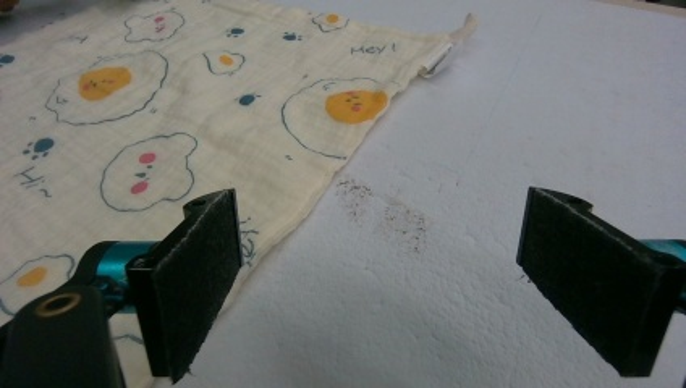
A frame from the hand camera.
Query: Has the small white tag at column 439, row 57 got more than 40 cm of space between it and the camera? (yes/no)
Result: No
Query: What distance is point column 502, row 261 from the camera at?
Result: Around 14.5 cm
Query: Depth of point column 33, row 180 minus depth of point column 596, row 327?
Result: Around 10.8 cm
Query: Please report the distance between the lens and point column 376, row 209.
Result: Around 16.4 cm
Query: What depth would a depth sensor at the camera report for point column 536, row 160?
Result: Around 18.1 cm
